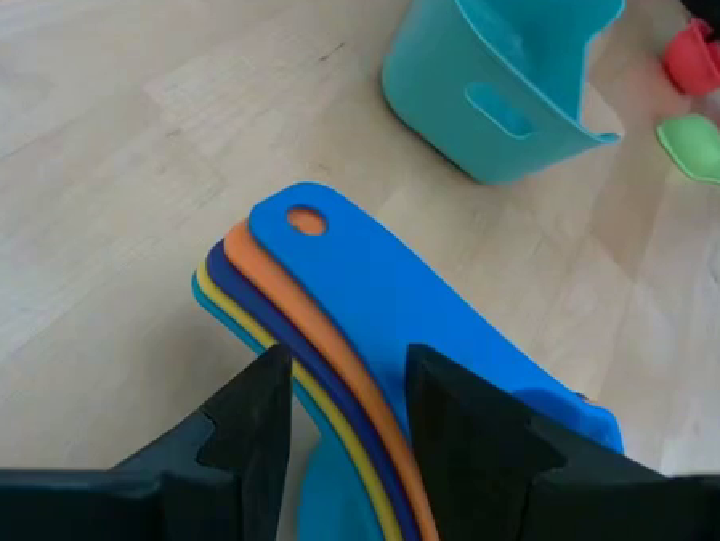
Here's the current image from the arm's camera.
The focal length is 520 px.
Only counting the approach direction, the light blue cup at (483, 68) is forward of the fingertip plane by 119 millimetres.
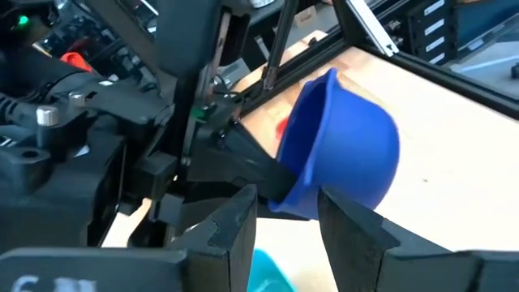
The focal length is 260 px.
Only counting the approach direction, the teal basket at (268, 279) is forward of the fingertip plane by 138 millimetres.
